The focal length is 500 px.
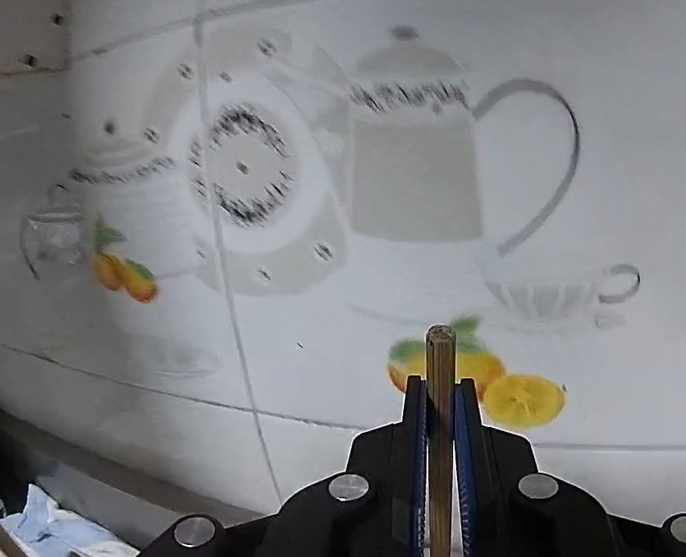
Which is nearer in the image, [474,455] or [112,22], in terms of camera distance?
[474,455]

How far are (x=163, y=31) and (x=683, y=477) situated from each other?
420 mm

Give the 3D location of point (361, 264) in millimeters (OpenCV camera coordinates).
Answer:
(10, -7, 262)

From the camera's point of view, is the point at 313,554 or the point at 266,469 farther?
the point at 266,469

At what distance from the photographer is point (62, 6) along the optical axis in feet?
0.890

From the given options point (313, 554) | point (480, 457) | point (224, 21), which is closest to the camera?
point (313, 554)

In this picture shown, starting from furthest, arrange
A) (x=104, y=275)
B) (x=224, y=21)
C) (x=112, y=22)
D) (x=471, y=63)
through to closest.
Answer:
(x=104, y=275), (x=112, y=22), (x=224, y=21), (x=471, y=63)

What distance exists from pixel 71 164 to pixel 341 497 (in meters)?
0.335

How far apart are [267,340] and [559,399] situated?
0.177 metres

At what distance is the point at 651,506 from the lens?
254 millimetres

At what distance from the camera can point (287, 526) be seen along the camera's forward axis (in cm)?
7.3

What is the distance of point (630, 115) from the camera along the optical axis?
7.30 inches

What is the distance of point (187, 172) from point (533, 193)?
195 mm

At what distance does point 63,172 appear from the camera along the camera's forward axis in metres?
0.324

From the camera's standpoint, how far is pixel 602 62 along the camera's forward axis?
0.182m

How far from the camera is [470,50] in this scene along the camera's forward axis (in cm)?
20.2

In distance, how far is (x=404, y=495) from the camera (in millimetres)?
79

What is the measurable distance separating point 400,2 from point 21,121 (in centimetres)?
31.6

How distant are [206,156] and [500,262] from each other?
0.568ft

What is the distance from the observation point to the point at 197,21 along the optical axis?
0.245 metres

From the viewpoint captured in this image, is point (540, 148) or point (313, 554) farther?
point (540, 148)

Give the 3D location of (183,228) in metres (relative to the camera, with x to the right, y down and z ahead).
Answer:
(-0.100, -0.030, 0.297)

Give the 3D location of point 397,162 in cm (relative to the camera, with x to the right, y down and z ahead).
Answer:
(2.5, -5.6, 23.5)
